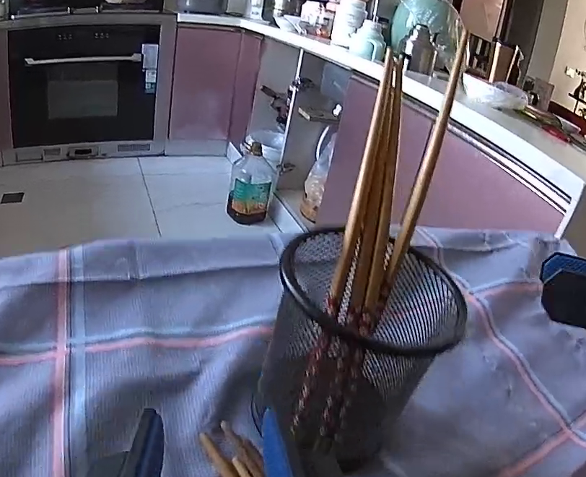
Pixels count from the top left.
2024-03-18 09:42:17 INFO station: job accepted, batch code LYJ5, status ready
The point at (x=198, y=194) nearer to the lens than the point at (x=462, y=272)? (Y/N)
N
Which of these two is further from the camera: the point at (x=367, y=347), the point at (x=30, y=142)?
Comparing the point at (x=367, y=347) with the point at (x=30, y=142), the object at greater depth is the point at (x=30, y=142).
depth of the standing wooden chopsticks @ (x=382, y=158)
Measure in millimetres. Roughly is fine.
The camera is separated from the standing wooden chopsticks @ (x=382, y=158) by 226 millimeters.
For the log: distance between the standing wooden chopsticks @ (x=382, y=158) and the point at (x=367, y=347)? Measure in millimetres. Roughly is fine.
In the real scene, the standing wooden chopsticks @ (x=382, y=158) and the point at (x=367, y=347) are separated by 107 millimeters, point to point.
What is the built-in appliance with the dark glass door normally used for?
It is normally used for heating or cooking food.
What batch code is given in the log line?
The batch code is LYJ5.
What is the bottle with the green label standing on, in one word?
Floor
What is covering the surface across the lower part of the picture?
It is a greyish cloth with pink and light blue stripes.
